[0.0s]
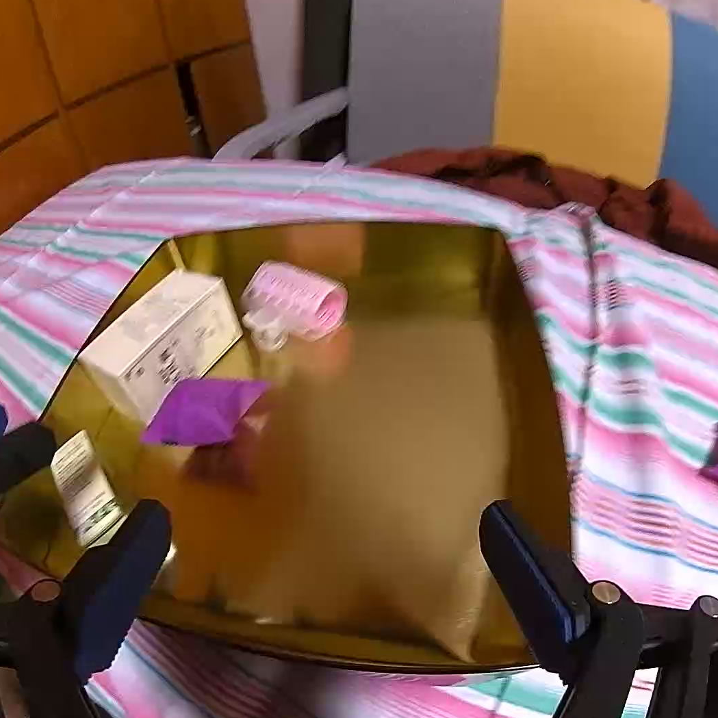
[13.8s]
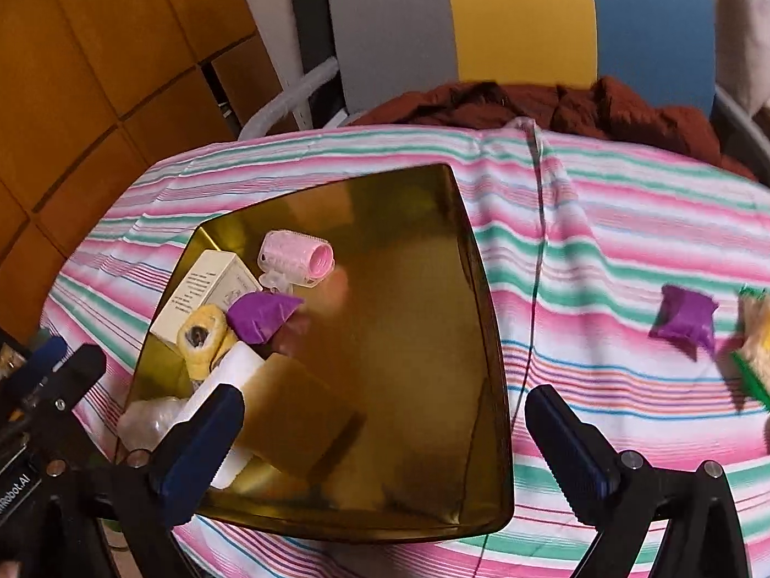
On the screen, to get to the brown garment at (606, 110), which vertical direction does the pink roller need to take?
Up
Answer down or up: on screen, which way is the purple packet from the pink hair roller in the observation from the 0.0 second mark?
Down
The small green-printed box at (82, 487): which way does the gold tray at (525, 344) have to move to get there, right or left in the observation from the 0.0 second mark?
Left
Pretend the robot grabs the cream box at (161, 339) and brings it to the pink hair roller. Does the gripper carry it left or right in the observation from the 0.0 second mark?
Right
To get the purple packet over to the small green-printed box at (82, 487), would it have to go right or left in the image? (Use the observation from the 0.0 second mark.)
Left
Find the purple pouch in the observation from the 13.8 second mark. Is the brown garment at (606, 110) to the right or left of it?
Right
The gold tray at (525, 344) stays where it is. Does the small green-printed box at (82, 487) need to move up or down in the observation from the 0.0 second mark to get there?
Up
